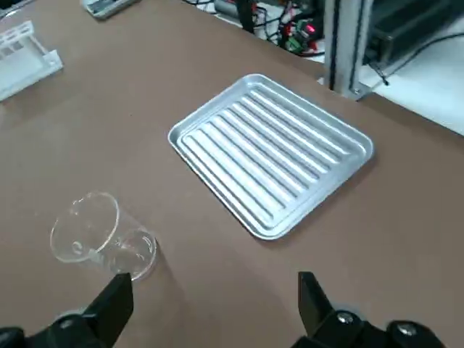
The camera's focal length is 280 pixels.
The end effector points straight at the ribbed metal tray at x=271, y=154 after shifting 63 mm right and 56 mm up.
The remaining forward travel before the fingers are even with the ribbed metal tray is 257 mm.
